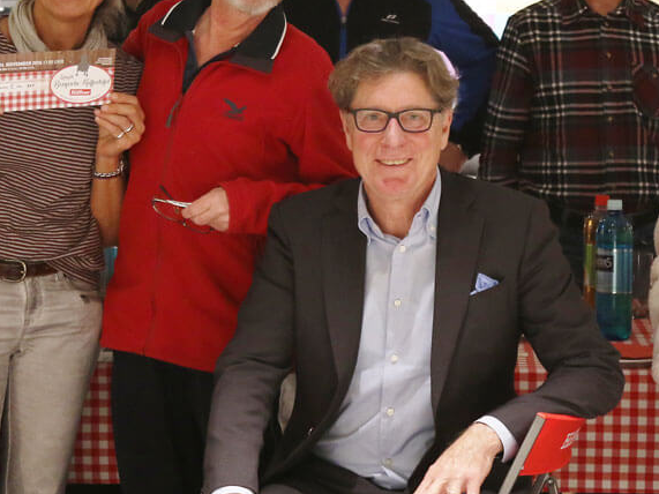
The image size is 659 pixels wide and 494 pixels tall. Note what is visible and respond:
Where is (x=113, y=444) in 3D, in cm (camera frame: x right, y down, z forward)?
(-51, 47, 337)

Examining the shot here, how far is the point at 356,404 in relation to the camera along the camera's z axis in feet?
8.73

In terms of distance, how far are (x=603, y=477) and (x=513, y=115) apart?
1079 mm

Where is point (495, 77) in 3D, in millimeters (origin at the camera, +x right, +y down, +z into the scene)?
(465, -474, 3869)

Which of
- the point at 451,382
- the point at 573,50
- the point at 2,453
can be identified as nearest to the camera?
the point at 451,382

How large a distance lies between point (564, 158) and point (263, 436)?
1.42 metres

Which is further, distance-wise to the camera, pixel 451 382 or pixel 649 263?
pixel 649 263

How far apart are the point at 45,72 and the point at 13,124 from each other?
14 centimetres

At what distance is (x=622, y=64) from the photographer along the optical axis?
3.78 m

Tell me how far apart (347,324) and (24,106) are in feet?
2.47

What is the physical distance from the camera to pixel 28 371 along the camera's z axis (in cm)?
287

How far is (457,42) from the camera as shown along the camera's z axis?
4025 millimetres

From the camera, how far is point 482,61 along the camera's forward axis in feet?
13.3

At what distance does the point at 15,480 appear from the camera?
2.93 metres

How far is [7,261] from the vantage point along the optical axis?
2.81 m

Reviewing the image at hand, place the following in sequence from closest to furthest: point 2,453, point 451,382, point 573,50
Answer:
point 451,382
point 2,453
point 573,50

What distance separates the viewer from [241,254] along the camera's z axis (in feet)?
9.41

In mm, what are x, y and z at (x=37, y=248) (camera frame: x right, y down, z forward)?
(-580, 3, 2808)

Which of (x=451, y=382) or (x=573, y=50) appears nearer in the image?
(x=451, y=382)

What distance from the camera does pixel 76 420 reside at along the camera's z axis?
294 cm

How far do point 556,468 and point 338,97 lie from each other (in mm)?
811

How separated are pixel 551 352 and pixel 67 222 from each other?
3.28ft
